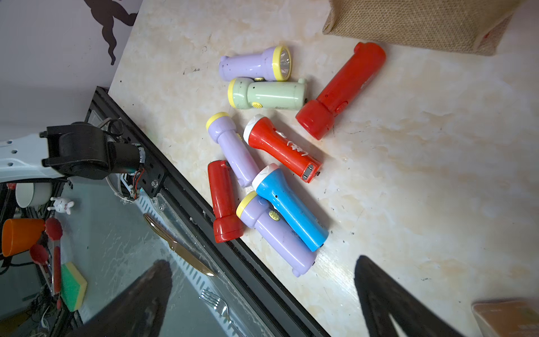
Operator: In the end effector's frame, what is the left/right and up/down move toward the red flashlight at 317,115 (cm)?
Robot: right 7 centimeters; up 3 centimeters
Operator: how much left or right till im lined up with the blue flashlight at 270,185
Give it in cm.
Robot: right 1 centimeter
Operator: How far is the lilac yellow-ringed plastic flashlight at 219,125 from the end effector fingertips (cm)?
Robot: 25 centimeters
Operator: What forward distance along the gripper's pointing direction separates the fingertips from the blue flashlight at 270,185 (cm)?
Robot: 15 centimeters
Operator: How far is the red flashlight at 317,115 beyond where the jaws currently end, along the gripper axis (cm)?
Robot: 17 centimeters
